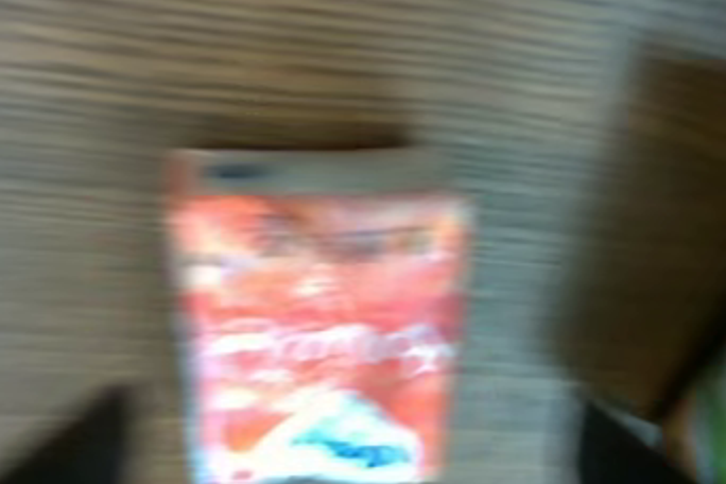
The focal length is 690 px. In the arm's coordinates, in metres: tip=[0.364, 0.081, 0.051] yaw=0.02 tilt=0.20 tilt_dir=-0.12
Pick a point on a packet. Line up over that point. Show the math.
Packet: pixel (321, 234)
Where the gripper would land: (308, 259)
Gap right in the image ≈ 0.003 m
Gap up in the image ≈ 0.005 m
Image right, in the arm's axes = (cos(yaw), sin(yaw)) = (cos(0.02), sin(0.02)) = (1.000, 0.020)
Image up, in the arm's axes = (-sin(yaw), cos(yaw)) = (-0.020, 1.000)
Move = gap right * image right + gap up * image up = 0.003 * (1.000, 0.020) + 0.005 * (-0.020, 1.000) = (0.003, 0.005) m
New position = tip + move = (0.364, 0.081) + (0.003, 0.005) = (0.367, 0.086) m
Distance to move = sqrt(0.003^2 + 0.005^2) = 0.006 m
Lined up to begin with (within 0.02 m)? 0.006 < 0.02, so yes
